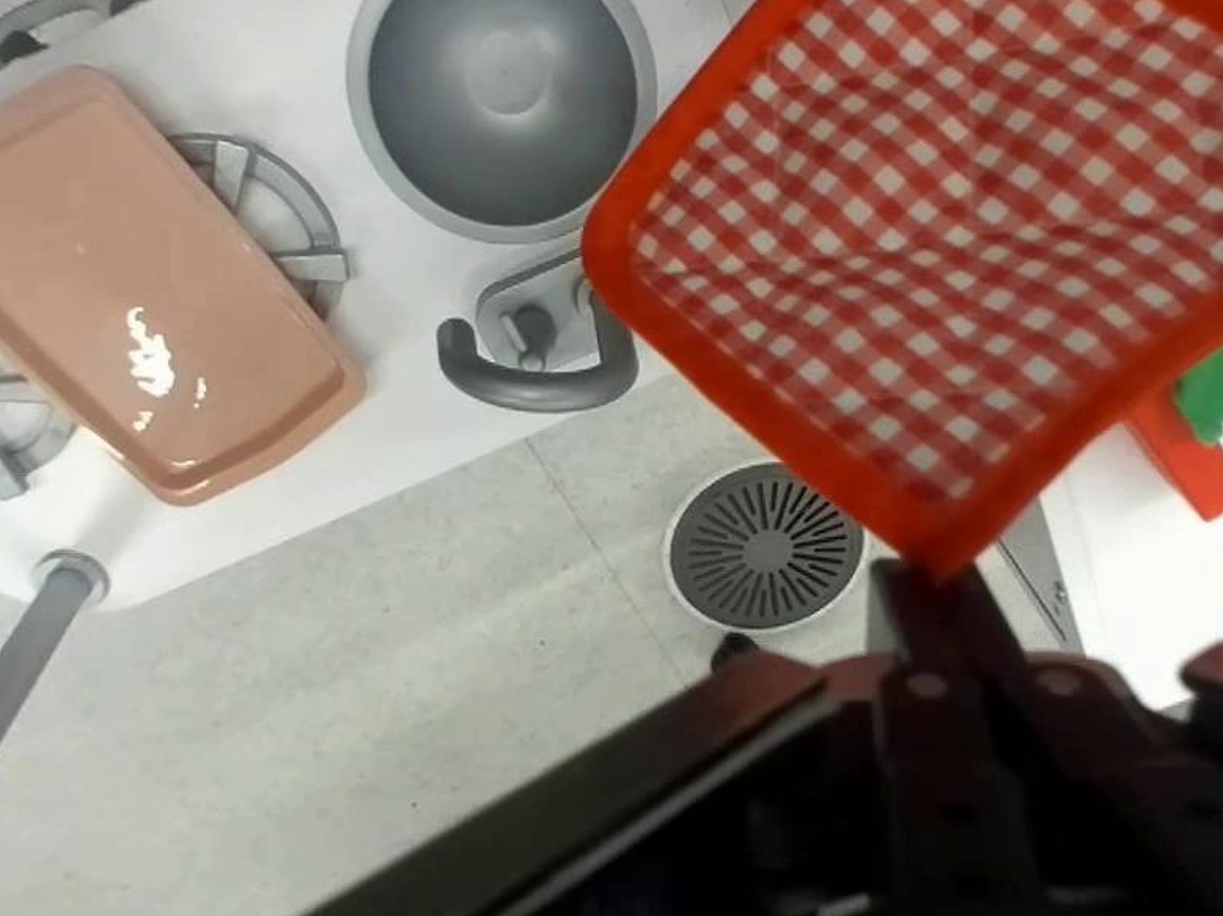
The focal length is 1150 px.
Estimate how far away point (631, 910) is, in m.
0.099
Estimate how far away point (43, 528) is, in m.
0.711
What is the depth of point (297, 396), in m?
0.676
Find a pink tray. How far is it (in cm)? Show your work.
Position in the image: (98, 260)
Endpoints: (30, 377), (224, 207)
Span in pixels = sqrt((224 - 30)**2 + (377 - 207)**2) = 258 px
Real span ~ 14.7 cm
Depth = focal length * real span / span in pixels = 1150 * 14.7 / 258 = 65.5 cm
